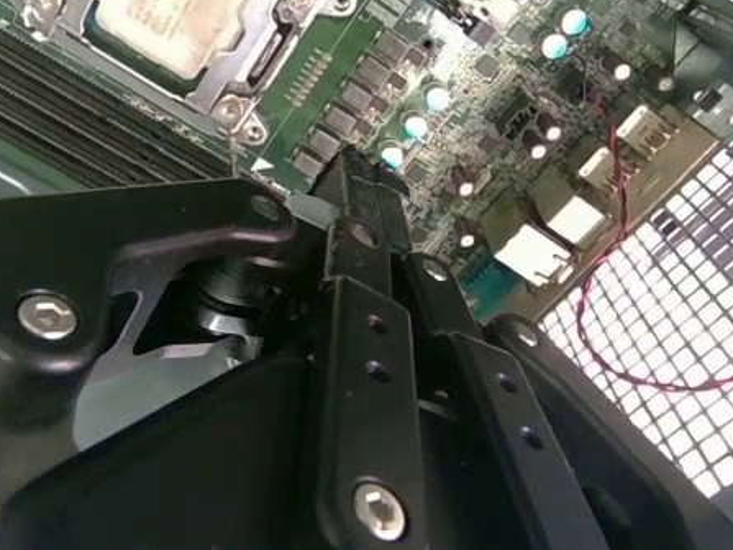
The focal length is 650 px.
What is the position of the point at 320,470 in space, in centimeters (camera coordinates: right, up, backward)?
(-0.5, -1.9, -6.6)

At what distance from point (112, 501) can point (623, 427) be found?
3.07 inches

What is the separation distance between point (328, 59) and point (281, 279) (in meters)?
0.131

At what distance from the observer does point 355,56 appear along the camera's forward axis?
0.717 feet

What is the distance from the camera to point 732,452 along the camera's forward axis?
159 mm

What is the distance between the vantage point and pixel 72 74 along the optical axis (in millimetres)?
215

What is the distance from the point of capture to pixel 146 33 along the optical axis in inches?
7.99

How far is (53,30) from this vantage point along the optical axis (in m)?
0.206

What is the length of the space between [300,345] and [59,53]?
173 mm

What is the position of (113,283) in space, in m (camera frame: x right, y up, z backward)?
(-0.033, -0.001, -0.082)

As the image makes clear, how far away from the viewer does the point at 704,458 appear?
0.537 feet

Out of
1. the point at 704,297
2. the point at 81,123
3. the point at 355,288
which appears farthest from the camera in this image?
the point at 81,123

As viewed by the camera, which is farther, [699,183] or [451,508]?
[699,183]

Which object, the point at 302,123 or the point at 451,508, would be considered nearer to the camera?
the point at 451,508

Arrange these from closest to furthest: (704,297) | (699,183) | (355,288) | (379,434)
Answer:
(379,434) < (355,288) < (704,297) < (699,183)

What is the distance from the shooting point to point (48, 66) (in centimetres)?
21.4

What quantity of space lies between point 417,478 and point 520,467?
15 mm

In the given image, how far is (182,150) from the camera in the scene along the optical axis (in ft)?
0.768

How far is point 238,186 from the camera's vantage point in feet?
0.358

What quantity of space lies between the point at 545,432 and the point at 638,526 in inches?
0.80

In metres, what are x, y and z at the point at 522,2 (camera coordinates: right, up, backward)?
(0.051, 0.089, -0.210)

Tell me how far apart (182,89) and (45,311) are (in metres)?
0.166

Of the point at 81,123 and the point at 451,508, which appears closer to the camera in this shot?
the point at 451,508
